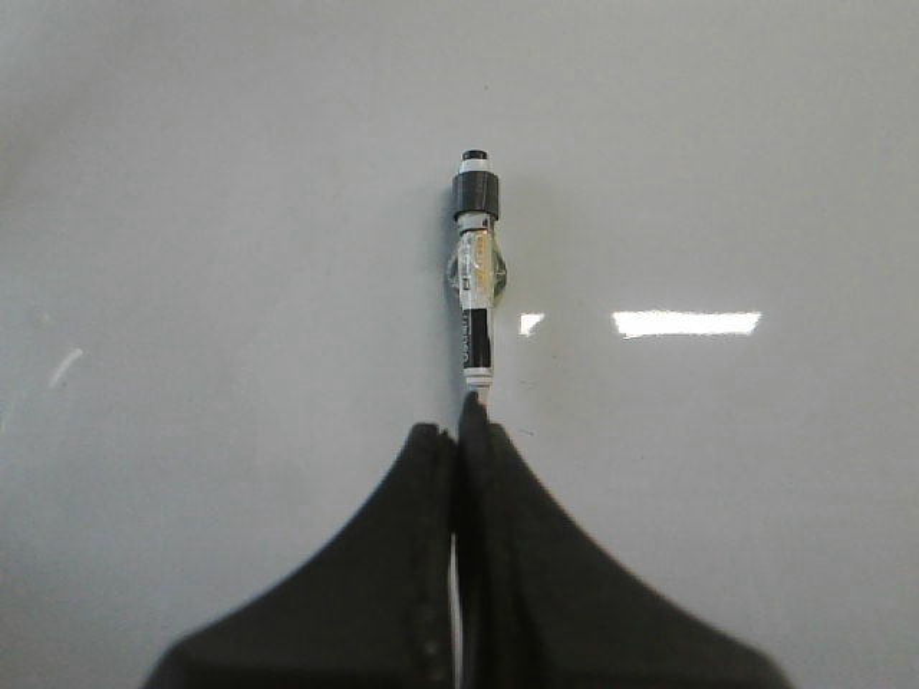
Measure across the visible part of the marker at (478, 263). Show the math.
Physical size ≈ 12.1 cm
Edges: (478, 151), (478, 392)
Apparent size = 392 − 151 = 241 px
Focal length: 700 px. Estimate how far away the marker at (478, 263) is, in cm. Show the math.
Distance from the camera = focal length × physical size ÷ apparent size = 700 × 12.1 ÷ 241 = 35.1 cm
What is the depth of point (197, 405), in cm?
36.4
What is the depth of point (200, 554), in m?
0.36
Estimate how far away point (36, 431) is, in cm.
36.4
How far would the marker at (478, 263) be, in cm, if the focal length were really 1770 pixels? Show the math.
Distance from the camera = focal length × physical size ÷ apparent size = 1770 × 12.1 ÷ 241 = 88.9 cm
